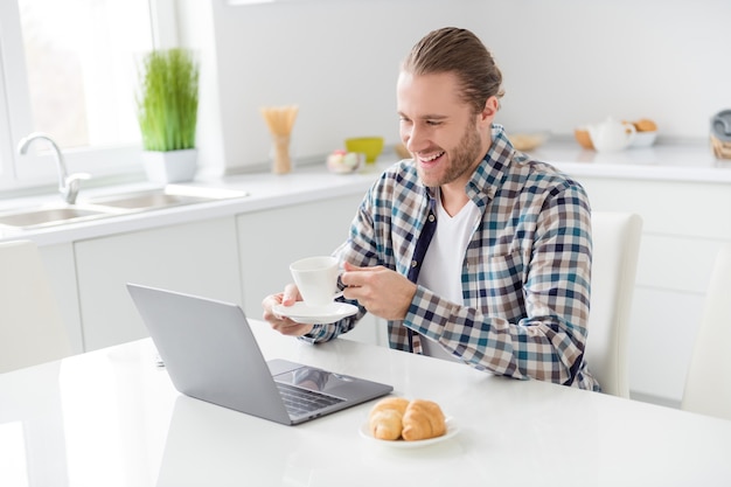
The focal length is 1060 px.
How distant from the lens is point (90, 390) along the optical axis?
1.74m

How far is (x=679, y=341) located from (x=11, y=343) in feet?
6.80

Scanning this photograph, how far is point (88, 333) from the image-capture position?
2822mm

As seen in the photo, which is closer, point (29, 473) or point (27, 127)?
point (29, 473)

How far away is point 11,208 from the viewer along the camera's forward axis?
3148mm

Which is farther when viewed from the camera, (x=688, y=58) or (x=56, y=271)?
(x=688, y=58)

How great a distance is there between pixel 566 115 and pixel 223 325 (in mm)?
2960

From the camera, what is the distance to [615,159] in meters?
3.59

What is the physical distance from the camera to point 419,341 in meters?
2.06

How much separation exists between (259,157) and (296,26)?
49 cm

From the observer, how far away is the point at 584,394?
1577 mm

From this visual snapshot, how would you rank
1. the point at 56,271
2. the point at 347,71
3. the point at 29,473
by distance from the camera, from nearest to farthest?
the point at 29,473
the point at 56,271
the point at 347,71

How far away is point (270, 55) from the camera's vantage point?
12.3 ft

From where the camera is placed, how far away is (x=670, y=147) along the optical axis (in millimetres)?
3846

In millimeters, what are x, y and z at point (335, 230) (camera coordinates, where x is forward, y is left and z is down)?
(3414, 95, -41)

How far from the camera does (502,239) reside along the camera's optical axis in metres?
1.91

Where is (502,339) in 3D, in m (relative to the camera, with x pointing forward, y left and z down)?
(1.66, -0.21, 0.15)

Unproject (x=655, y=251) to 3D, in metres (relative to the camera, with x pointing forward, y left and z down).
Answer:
(3.35, -0.91, 0.03)

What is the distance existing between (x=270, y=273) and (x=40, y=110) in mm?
951

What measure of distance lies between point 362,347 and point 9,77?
192 cm

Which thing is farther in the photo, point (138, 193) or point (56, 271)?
point (138, 193)

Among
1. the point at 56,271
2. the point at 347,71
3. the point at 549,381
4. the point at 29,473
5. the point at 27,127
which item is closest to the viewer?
the point at 29,473

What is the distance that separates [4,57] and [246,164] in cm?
88
